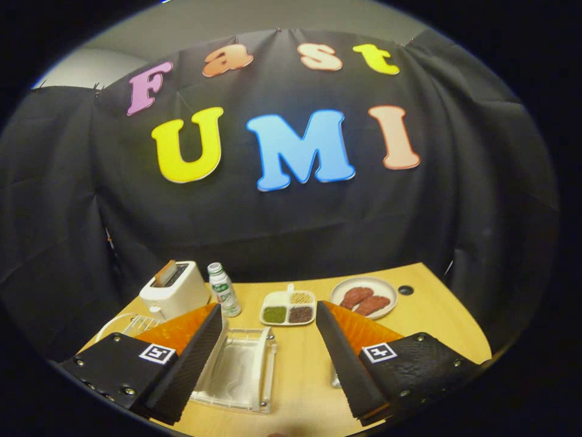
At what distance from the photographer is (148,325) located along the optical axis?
1.287 feet

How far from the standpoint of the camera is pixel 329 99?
63.1 centimetres

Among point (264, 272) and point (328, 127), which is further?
point (264, 272)

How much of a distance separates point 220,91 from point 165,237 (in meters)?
0.727

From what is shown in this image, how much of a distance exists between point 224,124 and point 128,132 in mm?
474

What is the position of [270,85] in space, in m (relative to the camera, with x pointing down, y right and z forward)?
(-0.591, -0.063, 0.603)

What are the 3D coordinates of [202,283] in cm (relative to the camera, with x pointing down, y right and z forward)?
(24.3, -28.7, 57.6)

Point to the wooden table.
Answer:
(425, 327)

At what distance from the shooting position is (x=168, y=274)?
477mm

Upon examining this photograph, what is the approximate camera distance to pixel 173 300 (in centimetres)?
39.3

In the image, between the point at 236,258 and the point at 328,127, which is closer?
the point at 328,127

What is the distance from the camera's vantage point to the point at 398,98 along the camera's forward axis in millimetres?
619

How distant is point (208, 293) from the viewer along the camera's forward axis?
0.598m

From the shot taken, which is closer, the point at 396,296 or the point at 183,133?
the point at 396,296

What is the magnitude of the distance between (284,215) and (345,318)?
0.626 metres

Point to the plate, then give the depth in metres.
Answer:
(122, 325), 0.396 metres

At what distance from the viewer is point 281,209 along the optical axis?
72.3 centimetres

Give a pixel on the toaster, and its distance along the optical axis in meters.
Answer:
[176, 289], 0.416 meters

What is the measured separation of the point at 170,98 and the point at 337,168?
0.775 meters

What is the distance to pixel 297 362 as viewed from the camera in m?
0.339

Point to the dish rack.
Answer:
[239, 370]
